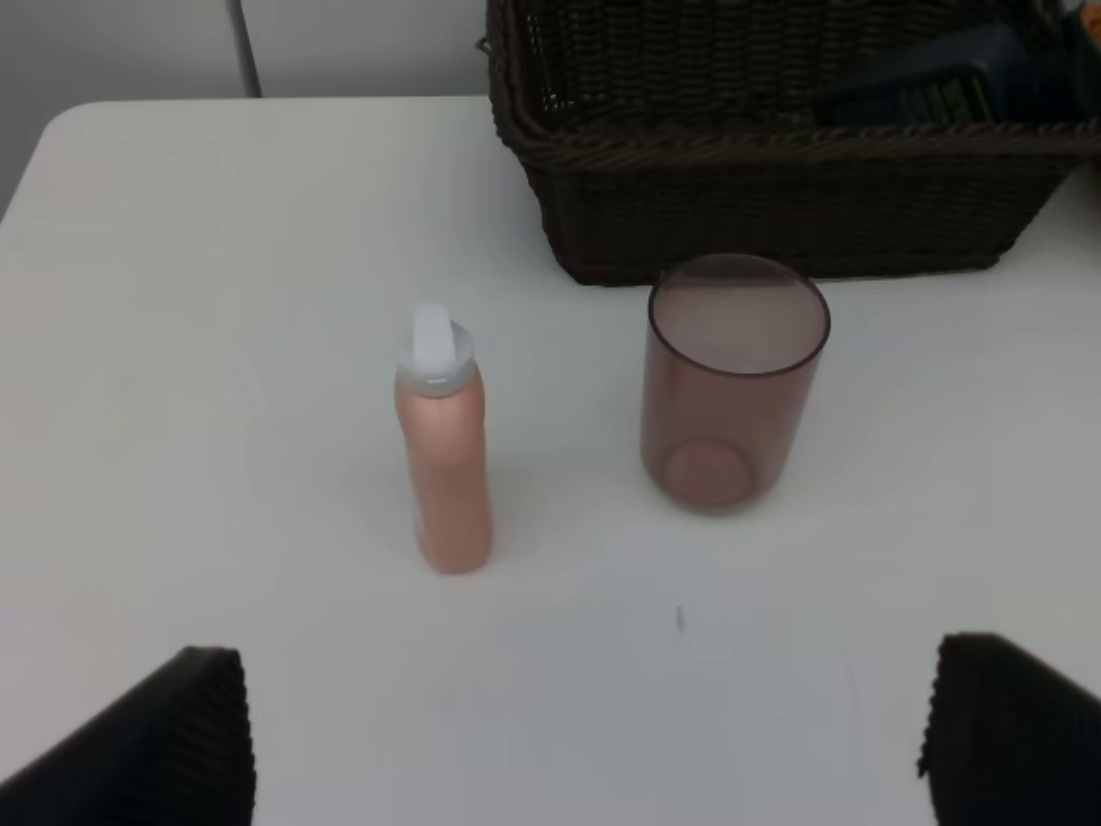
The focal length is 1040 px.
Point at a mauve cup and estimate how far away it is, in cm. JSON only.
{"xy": [740, 326], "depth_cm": 43.9}
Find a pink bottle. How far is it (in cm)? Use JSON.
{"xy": [441, 394], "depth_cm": 37.3}
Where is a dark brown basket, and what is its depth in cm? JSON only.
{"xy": [656, 119], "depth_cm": 64.6}
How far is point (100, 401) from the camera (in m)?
0.50
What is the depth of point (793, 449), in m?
0.48
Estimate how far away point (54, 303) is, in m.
0.55
